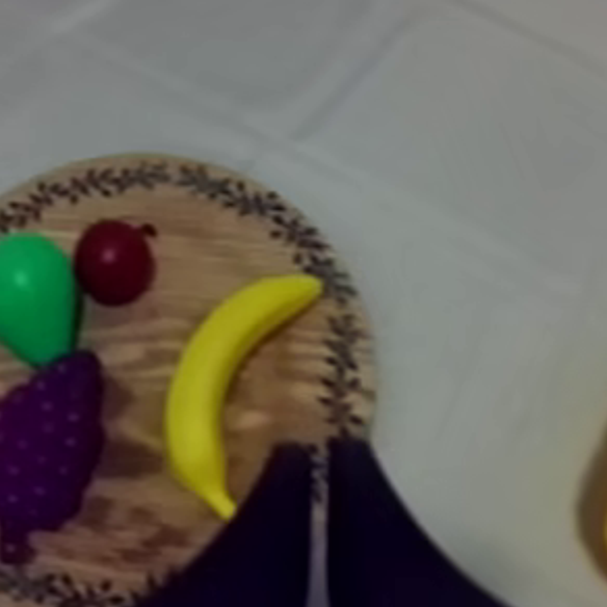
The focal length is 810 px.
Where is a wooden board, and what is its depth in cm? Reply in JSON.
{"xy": [132, 495], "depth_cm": 43.1}
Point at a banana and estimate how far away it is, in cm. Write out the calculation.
Pixel: (215, 389)
Edges: (186, 486), (269, 278)
Apparent span = sqrt((269 - 186)**2 + (486 - 278)**2) = 224 px
Physical span ~ 12.5 cm
Depth = focal length * physical span / apparent span = 810 * 12.5 / 224 = 45.2 cm
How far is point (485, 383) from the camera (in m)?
0.48
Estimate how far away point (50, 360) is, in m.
0.43
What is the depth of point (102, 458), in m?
0.44
